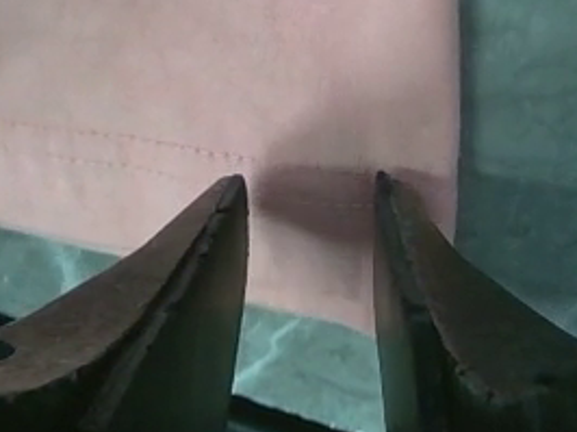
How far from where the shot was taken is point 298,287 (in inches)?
6.69

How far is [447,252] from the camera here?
108 millimetres

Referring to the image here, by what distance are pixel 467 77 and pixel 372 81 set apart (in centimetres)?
1.6

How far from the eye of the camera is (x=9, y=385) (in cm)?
6.6

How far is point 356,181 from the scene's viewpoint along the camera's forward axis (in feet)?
0.493

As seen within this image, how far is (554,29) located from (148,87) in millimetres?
77

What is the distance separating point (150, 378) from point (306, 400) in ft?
0.357

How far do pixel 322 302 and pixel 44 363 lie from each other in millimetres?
97

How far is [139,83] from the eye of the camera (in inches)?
6.46

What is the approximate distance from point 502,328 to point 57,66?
11.8 centimetres

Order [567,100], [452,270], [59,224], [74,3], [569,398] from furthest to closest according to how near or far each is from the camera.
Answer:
[59,224] → [74,3] → [567,100] → [452,270] → [569,398]

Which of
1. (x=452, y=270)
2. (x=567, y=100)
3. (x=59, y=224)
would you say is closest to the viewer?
(x=452, y=270)

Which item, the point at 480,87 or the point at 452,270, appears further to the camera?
the point at 480,87

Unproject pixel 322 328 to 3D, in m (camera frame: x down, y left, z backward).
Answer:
(0.022, -0.007, -0.179)

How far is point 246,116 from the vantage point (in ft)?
0.508

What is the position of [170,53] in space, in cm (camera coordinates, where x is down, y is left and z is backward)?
(-3.0, 2.2, -15.7)

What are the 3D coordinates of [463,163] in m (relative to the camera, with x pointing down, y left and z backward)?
(-0.009, -0.030, -0.145)

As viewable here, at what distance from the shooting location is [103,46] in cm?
16.4

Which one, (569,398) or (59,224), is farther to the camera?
(59,224)

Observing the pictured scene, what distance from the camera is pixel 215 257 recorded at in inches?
4.89

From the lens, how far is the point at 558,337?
0.272ft

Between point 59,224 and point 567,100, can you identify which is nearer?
point 567,100
